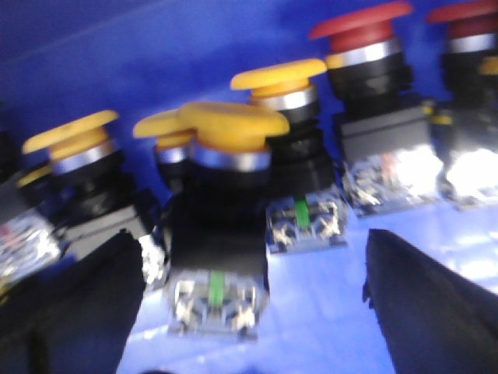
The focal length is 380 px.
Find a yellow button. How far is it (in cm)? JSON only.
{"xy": [281, 79], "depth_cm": 13.8}
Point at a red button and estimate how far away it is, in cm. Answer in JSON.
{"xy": [363, 27], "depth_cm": 13.6}
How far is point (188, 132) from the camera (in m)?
0.147
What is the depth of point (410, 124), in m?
0.143
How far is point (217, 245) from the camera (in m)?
0.124
